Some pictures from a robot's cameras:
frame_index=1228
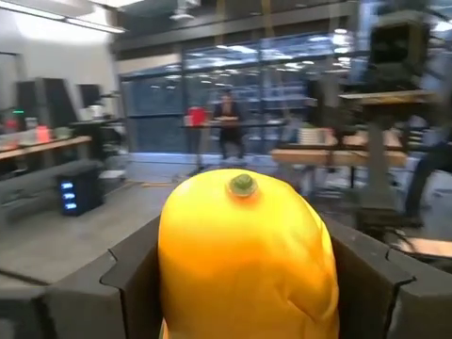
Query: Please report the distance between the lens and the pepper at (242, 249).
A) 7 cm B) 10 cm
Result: A)
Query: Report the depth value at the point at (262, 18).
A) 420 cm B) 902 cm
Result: A)
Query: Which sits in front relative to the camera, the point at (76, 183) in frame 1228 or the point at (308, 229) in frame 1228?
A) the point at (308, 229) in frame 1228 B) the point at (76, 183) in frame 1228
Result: A)
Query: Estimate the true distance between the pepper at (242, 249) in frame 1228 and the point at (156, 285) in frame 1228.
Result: 3 cm
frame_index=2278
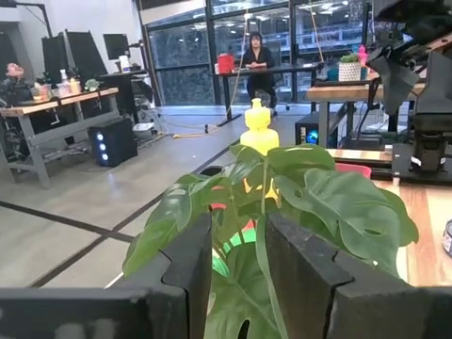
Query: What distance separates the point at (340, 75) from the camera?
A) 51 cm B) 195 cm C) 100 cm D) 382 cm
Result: B)
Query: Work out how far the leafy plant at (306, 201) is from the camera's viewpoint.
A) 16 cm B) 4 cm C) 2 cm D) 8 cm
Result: A)
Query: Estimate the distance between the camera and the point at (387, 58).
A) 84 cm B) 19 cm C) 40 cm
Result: C)
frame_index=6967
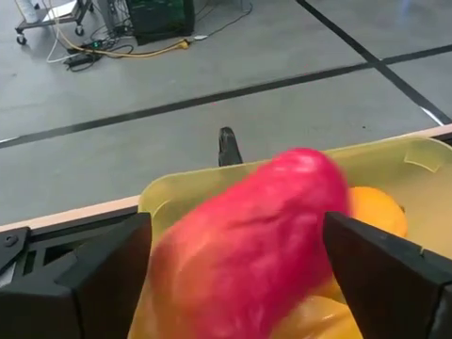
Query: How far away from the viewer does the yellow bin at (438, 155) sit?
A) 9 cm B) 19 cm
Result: B)
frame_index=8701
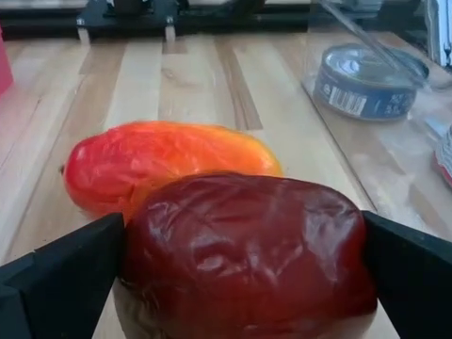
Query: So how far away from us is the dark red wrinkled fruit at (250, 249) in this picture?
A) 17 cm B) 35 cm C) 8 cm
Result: C)
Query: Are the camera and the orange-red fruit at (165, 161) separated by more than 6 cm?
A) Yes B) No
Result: A)
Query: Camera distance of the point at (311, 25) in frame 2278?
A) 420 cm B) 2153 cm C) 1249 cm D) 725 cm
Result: A)
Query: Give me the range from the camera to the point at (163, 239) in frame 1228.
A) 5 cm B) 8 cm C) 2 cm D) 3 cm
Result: B)
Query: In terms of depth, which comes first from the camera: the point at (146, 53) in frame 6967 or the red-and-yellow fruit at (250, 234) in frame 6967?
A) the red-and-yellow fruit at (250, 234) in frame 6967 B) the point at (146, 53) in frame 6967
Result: A)
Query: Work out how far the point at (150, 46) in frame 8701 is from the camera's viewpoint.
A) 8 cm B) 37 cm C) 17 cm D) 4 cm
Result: B)
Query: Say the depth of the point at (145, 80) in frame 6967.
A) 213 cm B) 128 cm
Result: A)
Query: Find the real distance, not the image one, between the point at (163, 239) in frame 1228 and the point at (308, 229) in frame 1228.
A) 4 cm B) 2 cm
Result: A)
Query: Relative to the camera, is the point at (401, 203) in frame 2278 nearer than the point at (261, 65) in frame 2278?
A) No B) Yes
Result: B)
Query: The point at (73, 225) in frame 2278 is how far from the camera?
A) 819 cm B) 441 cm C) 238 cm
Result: C)
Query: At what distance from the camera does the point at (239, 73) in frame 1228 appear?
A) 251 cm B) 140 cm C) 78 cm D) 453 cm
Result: D)
